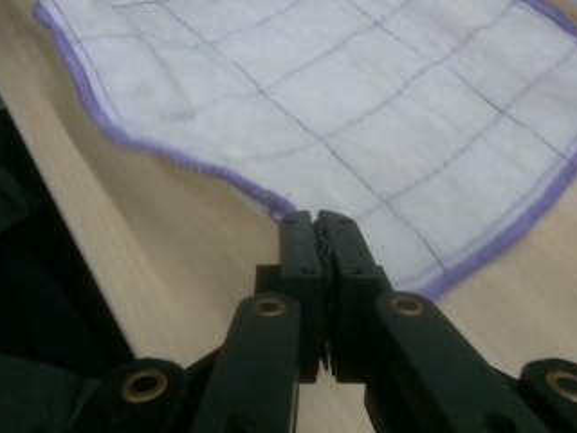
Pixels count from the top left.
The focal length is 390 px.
**Question:** Determine whether the surface at (437,40) or the surface at (136,222) is closer to the camera.
**Answer:** the surface at (136,222)

**Question:** Camera-to-surface at (174,130) range?
**Answer:** about 0.178 meters

**Question:** camera to the surface at (311,278) distance pls
**Answer:** about 0.078 meters

**Question:** the surface at (74,107) vs the surface at (496,352), which is further away
**Answer:** the surface at (74,107)

**Question:** What depth does the camera see the surface at (529,154) at?
**Answer:** about 0.200 meters

**Question:** how far the surface at (437,40) from the surface at (136,222)
**Answer:** about 0.200 meters

**Question:** Kindly provide the distance between the surface at (74,107) and the surface at (174,130).
**Answer:** about 0.063 meters

